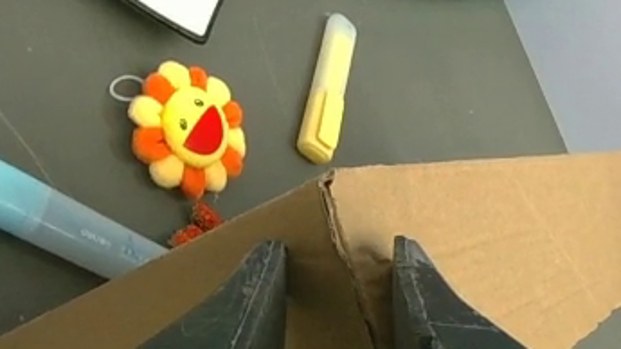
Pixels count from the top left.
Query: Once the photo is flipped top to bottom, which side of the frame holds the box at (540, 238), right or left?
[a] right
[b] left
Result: a
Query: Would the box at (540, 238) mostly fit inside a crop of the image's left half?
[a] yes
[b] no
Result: b
